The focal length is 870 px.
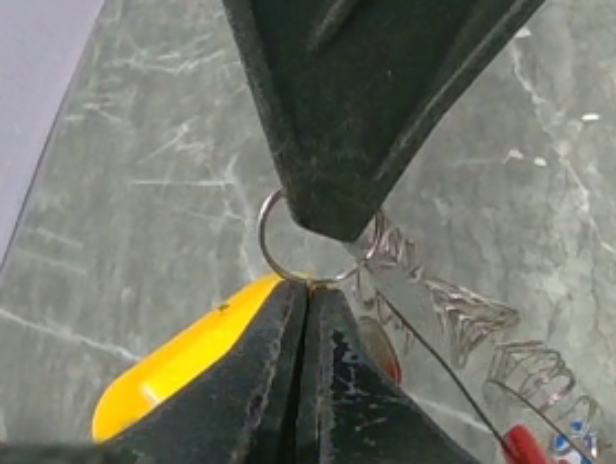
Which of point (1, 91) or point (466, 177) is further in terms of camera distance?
point (1, 91)

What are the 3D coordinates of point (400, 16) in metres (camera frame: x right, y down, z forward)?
(0.014, -0.032, 0.128)

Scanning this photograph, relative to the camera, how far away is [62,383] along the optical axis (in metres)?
0.54

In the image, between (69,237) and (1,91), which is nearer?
(69,237)

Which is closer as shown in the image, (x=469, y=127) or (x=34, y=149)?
(x=469, y=127)

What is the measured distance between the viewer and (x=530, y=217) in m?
0.40

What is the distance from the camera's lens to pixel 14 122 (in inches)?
27.10

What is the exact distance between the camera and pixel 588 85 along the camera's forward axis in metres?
0.41

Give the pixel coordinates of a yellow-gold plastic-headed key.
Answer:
(171, 374)

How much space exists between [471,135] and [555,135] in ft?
0.15

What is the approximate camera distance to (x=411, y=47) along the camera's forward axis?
5.17 inches

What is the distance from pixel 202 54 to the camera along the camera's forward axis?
0.62 m

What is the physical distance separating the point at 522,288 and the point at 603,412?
69 millimetres

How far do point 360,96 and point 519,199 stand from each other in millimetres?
289

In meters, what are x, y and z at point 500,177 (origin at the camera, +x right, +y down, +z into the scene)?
(0.095, -0.027, 0.421)

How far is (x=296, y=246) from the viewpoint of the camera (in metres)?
0.48

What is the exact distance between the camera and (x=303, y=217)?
147 mm

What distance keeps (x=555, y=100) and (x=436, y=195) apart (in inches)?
2.98

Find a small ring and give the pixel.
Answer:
(299,241)
